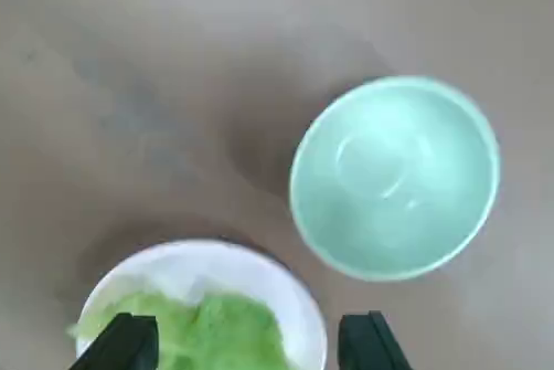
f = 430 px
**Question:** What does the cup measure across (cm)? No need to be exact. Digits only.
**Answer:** 13

